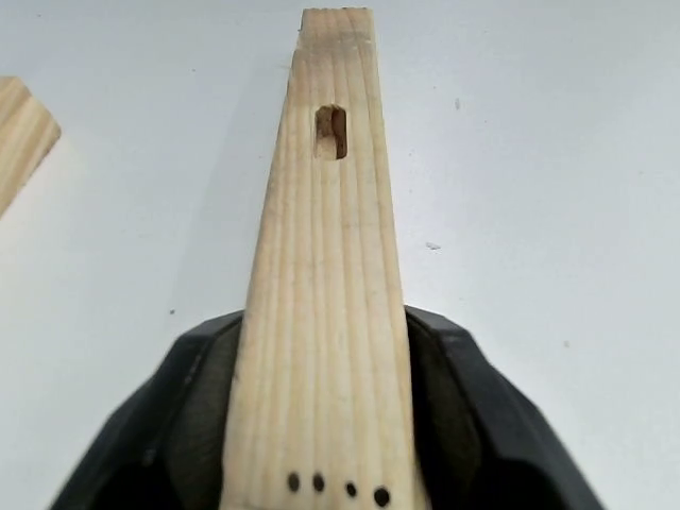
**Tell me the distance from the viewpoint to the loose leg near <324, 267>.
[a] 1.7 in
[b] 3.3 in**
b

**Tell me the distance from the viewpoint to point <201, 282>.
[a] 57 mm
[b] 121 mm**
b

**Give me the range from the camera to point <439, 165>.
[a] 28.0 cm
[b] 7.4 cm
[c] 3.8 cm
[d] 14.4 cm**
d

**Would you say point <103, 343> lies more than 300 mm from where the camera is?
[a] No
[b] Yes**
a

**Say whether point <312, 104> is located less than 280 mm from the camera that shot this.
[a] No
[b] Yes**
b

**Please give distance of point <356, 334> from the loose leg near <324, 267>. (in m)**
0.020 m

